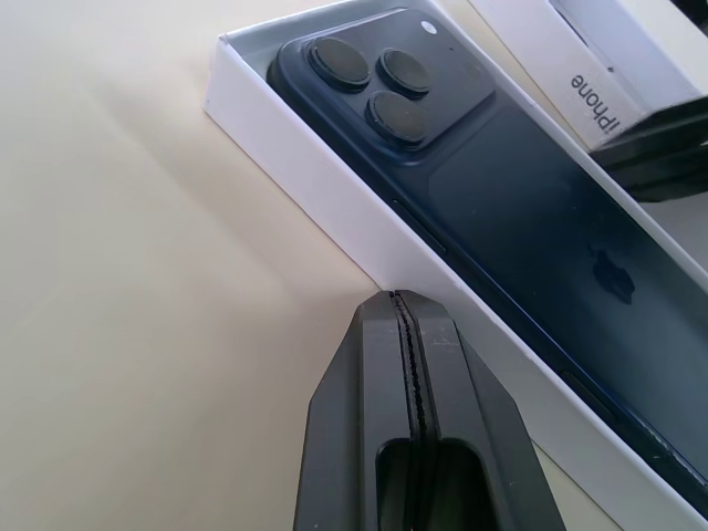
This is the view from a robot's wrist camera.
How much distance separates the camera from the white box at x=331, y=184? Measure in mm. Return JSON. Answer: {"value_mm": 94}
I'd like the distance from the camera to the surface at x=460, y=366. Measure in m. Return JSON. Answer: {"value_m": 0.067}
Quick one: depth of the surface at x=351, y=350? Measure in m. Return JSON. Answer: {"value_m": 0.073}
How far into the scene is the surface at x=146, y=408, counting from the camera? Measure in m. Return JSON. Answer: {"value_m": 0.075}
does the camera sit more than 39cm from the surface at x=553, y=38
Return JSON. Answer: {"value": false}
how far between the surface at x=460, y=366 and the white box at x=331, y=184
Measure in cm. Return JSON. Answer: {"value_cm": 4.8}
